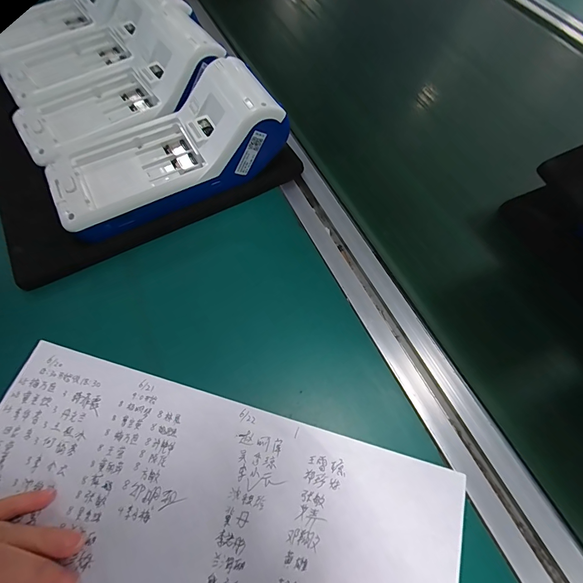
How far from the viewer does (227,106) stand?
25.0 centimetres

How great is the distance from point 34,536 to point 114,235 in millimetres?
196

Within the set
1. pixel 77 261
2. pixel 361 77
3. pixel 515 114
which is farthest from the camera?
pixel 515 114

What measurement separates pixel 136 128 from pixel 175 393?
0.23m

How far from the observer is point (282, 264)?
365 mm

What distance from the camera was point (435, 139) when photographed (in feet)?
3.34

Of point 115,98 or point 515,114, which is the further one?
point 515,114

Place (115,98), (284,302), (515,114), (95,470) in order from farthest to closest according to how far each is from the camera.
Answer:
(515,114) > (284,302) > (115,98) > (95,470)

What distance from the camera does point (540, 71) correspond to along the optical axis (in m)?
0.86

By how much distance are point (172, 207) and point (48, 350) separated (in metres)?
0.14

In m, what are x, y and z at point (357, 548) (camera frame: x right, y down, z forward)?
(0.037, 0.144, 0.185)

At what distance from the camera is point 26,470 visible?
0.20 meters

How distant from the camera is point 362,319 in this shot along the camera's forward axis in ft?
0.81

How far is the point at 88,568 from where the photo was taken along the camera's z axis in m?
0.18

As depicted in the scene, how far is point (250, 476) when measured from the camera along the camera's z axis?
7.91 inches

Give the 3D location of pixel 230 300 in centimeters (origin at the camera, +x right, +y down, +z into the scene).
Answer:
(-6.9, 1.0, 37.2)

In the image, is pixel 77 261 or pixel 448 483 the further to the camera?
pixel 77 261

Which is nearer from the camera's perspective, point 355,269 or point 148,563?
point 148,563

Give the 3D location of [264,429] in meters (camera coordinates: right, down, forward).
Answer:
(-0.018, 0.089, 0.212)

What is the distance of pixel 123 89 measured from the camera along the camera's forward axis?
32.1cm

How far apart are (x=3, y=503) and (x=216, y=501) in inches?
4.63

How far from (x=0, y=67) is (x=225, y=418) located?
389 mm

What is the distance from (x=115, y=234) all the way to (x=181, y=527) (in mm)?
210
